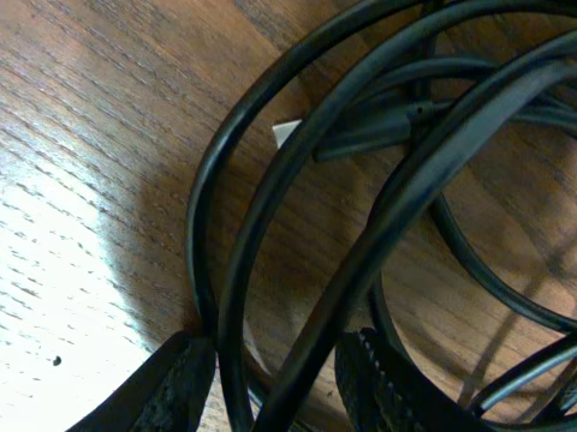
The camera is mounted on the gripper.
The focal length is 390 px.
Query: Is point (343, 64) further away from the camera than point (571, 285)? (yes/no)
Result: no
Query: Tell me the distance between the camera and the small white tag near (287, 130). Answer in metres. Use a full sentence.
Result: In this image, the depth of the small white tag near (287, 130) is roughly 0.084 metres.
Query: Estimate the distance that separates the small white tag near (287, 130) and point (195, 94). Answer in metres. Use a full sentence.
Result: From the small white tag near (287, 130) to point (195, 94) it is 0.021 metres.
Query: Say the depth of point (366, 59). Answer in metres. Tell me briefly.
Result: Point (366, 59) lies at roughly 0.080 metres from the camera.
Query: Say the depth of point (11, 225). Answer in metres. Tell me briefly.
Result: The range from the camera to point (11, 225) is 0.078 metres.
